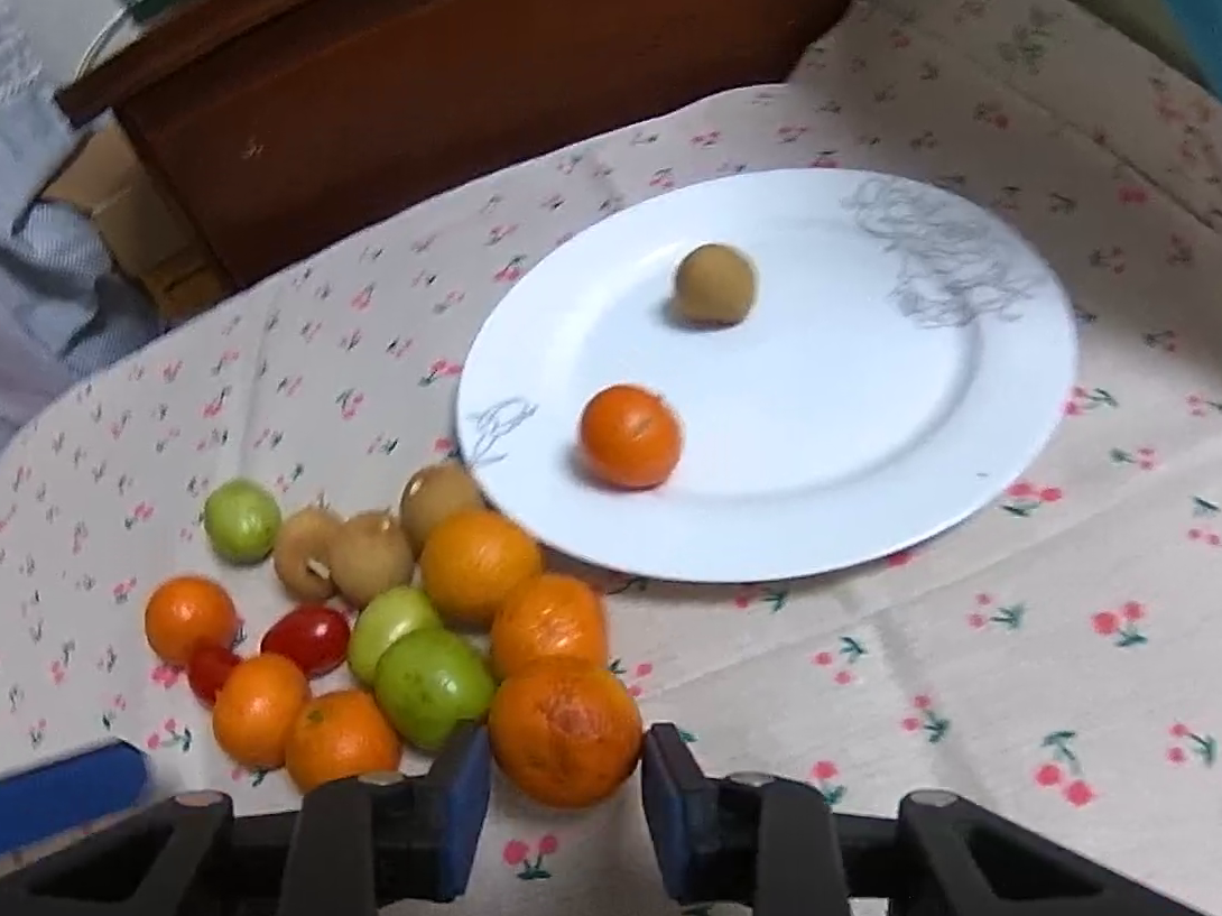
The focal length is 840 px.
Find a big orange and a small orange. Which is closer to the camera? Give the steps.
Big orange: at (563, 737), depth ≈ 14.2 cm
Small orange: at (630, 436), depth ≈ 22.8 cm
Depths: 14.2 < 22.8
Answer: big orange
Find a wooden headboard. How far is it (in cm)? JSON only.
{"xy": [518, 51], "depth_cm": 39.8}
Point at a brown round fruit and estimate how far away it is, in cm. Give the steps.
Location: (715, 285)
Opposite edges: (674, 285), (757, 285)
Size in the image = 757 - 674 = 83 px
Physical size ≈ 2.8 cm
Distance = focal length * physical size / size in the image = 840 * 2.8 / 83 = 28.3 cm
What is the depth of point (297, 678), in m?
0.23
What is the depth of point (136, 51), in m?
0.36
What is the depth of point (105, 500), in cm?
36.3
